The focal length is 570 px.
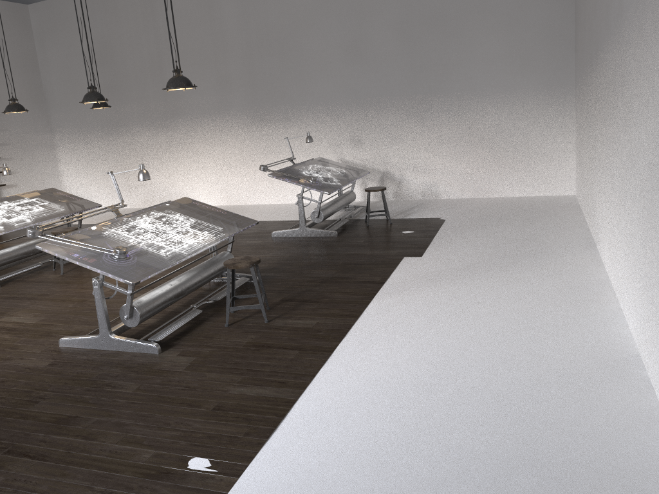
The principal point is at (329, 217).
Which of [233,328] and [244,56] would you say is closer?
[233,328]

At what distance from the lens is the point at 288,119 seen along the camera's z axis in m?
10.4

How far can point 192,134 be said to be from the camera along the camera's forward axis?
11.2 metres

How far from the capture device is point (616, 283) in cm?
473

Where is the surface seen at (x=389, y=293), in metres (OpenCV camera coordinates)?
(0.55, 0.71, 5.29)

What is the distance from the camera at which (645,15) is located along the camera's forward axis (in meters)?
3.32

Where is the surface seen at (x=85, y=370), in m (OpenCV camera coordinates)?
(-1.80, 1.13, 4.21)

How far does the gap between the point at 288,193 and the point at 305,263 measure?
434 centimetres

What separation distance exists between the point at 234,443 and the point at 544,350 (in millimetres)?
2145

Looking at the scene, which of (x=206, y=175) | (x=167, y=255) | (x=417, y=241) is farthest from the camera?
(x=206, y=175)

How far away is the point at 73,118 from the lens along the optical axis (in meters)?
12.0

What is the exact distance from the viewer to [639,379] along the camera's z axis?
339cm

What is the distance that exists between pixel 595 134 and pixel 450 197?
3.82 meters

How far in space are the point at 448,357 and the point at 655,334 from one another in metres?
1.27

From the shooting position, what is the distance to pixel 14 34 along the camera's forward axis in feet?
37.6

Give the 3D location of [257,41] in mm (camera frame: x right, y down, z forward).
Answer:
(-1310, -3183, 10316)

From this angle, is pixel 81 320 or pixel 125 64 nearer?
pixel 81 320

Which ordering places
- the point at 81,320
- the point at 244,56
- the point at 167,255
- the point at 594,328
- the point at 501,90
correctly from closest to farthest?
1. the point at 594,328
2. the point at 167,255
3. the point at 81,320
4. the point at 501,90
5. the point at 244,56

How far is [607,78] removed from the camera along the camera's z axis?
501 centimetres

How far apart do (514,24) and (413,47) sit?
1.60 m

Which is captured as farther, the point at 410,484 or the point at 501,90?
the point at 501,90

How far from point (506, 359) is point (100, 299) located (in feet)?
10.0

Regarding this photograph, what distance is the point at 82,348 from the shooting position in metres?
4.63
